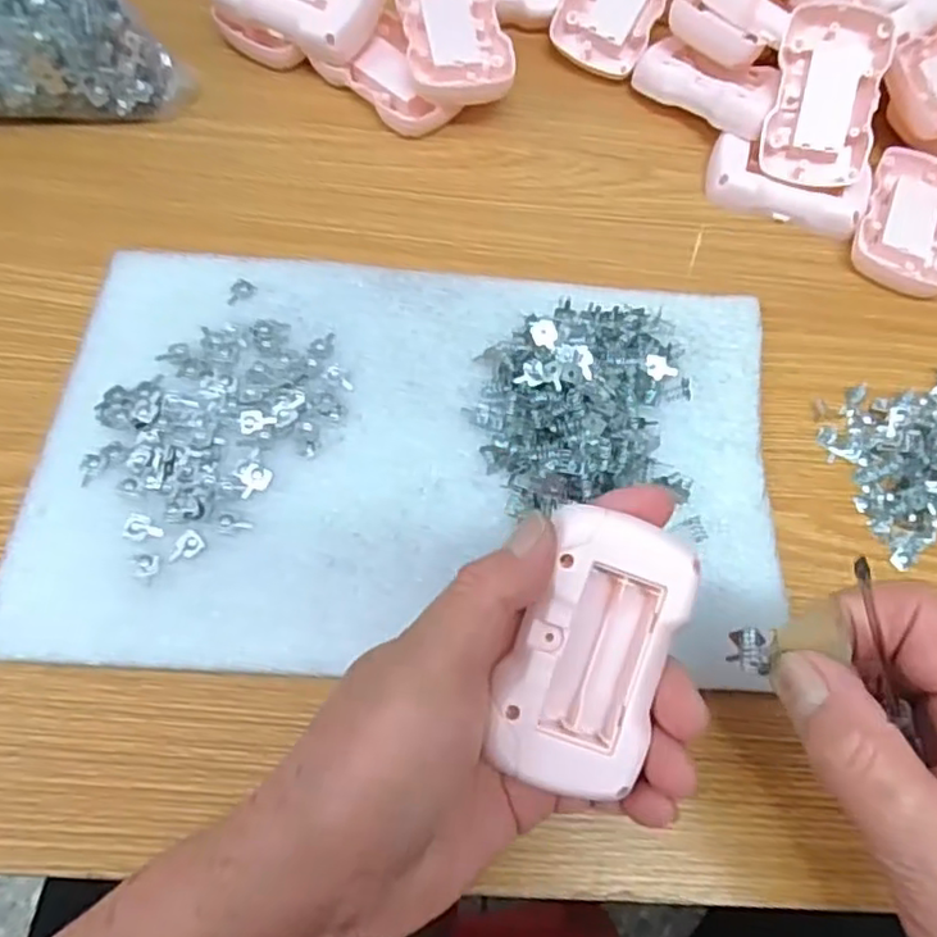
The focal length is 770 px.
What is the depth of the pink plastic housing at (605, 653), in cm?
24.3
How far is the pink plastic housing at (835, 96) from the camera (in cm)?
40.0
